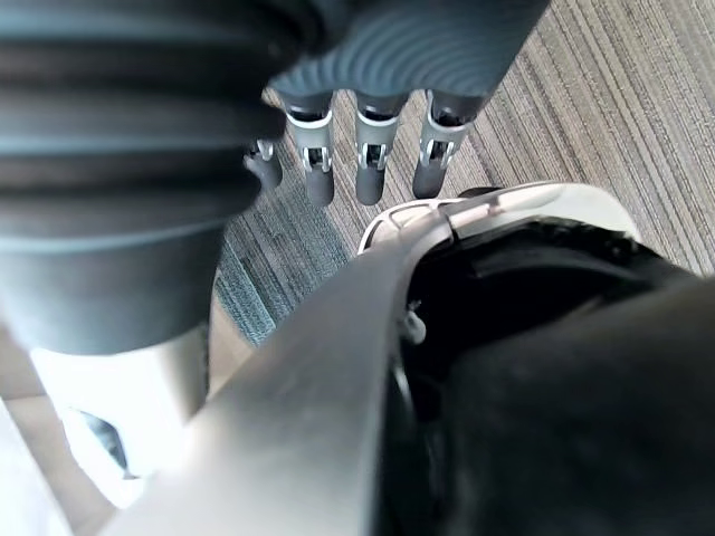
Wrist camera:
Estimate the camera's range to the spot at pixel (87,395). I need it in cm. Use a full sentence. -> The spot at pixel (87,395) sits 6.4 centimeters from the camera.
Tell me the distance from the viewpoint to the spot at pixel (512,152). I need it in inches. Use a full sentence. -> Along the camera's viewing axis, the spot at pixel (512,152) is 23.0 inches out.
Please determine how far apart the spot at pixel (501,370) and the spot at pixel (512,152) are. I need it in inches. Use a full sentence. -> The 3D distance between the spot at pixel (501,370) and the spot at pixel (512,152) comes to 24.8 inches.
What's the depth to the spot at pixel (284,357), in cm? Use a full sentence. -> Relative to the camera, the spot at pixel (284,357) sits at a depth of 7.4 centimeters.
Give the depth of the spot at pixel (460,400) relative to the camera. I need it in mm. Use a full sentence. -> The spot at pixel (460,400) is at a depth of 60 millimeters.
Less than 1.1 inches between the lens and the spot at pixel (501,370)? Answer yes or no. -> No
